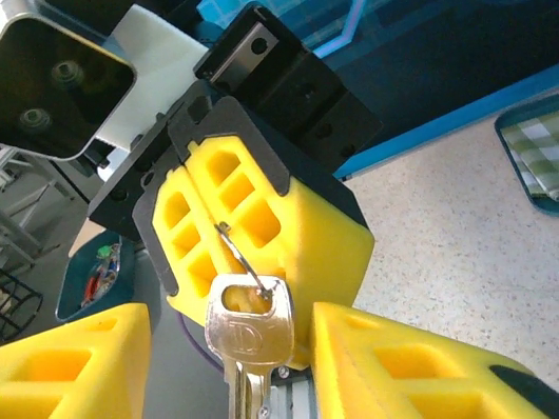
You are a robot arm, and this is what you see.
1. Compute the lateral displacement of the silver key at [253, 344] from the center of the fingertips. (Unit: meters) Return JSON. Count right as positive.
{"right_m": 0.005}
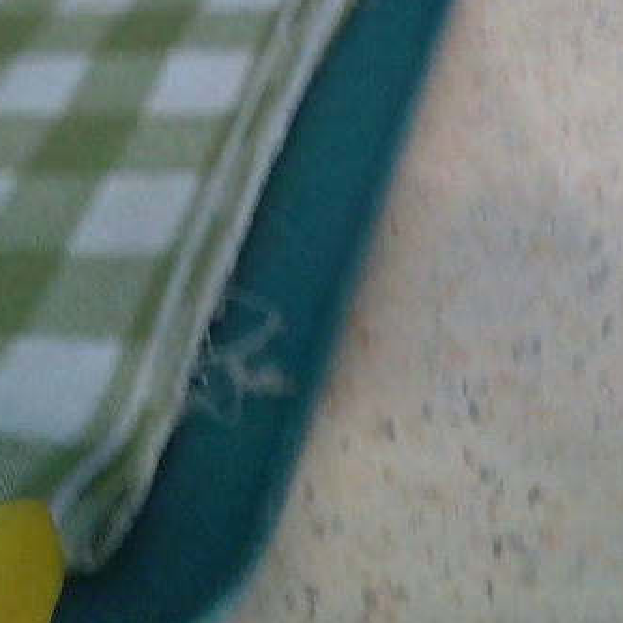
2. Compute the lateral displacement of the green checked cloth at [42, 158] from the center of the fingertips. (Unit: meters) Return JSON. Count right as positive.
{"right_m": -0.098}
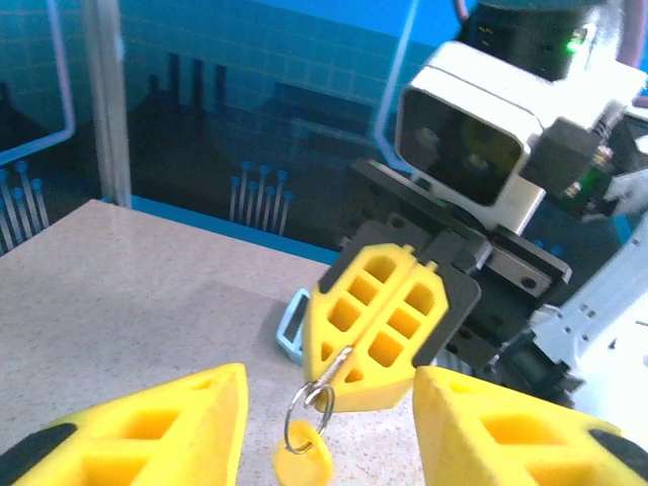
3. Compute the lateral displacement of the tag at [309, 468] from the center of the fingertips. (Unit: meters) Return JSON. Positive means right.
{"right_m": -0.006}
